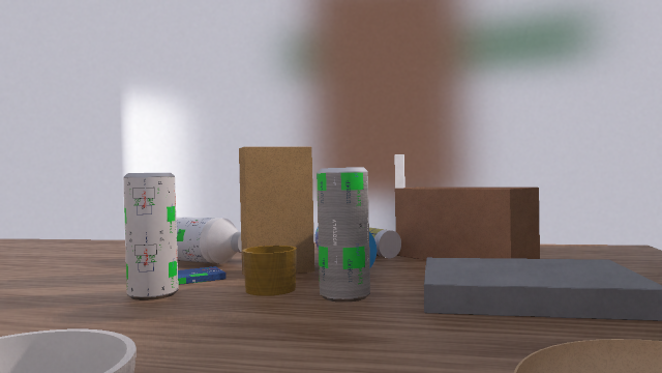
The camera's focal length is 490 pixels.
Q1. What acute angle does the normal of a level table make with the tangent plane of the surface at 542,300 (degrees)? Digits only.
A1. 0

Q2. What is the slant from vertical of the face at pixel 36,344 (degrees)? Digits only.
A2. 5

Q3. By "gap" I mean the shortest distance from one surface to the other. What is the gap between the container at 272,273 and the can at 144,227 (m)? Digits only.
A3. 0.07

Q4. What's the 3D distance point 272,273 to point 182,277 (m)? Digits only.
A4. 0.14

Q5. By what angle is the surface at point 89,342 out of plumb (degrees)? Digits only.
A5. 5

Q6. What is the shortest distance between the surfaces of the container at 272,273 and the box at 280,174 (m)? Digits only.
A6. 0.04

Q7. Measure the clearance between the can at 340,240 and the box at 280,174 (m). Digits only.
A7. 0.11

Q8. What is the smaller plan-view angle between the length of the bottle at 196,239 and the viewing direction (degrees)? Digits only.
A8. 60

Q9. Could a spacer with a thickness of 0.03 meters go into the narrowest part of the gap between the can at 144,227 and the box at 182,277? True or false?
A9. false

